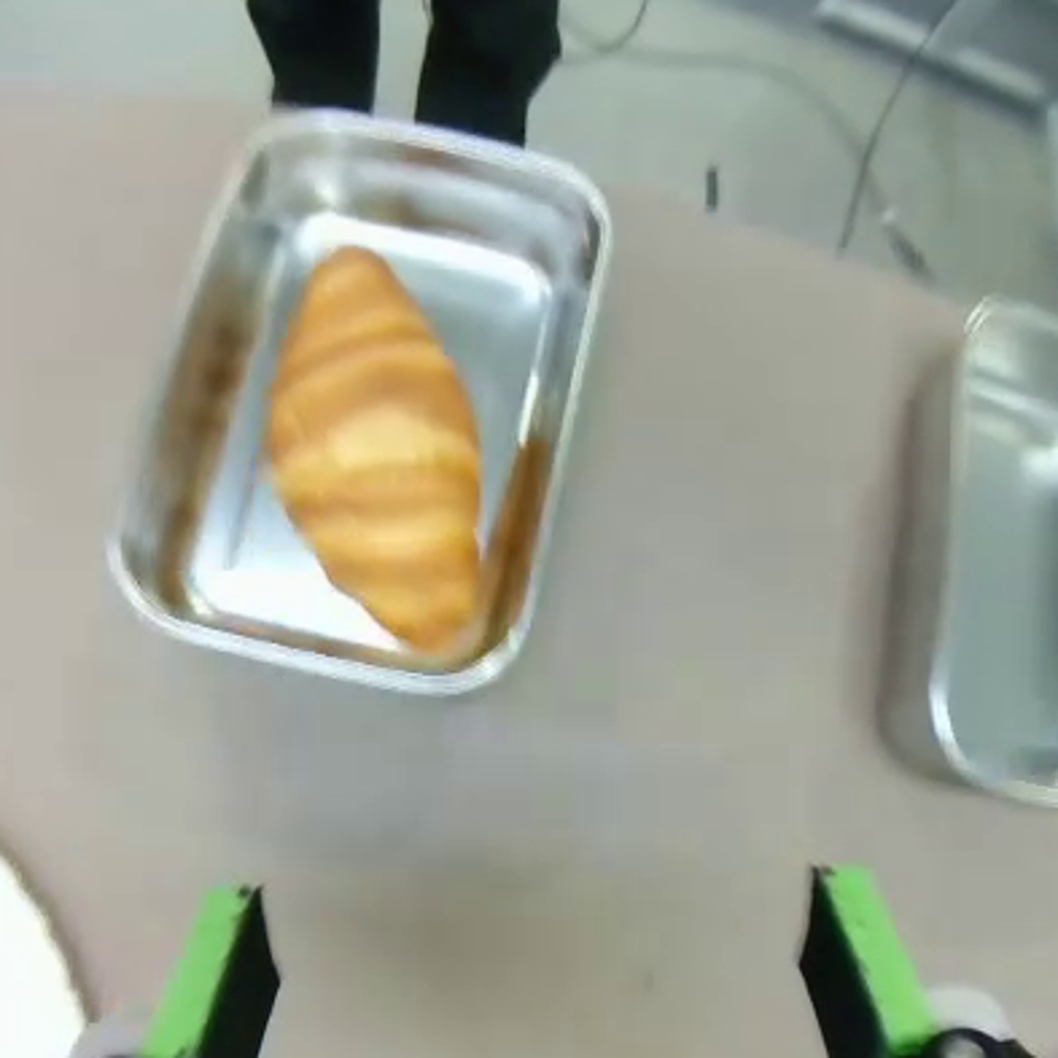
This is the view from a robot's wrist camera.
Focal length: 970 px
Planning a pinch grasp: is the bread narrower than the 9.1 centimeters finger gap? (Y/N)
Answer: Y
Give me the depth of the bread. Give it in cm. A rough figure will do.
Answer: 29
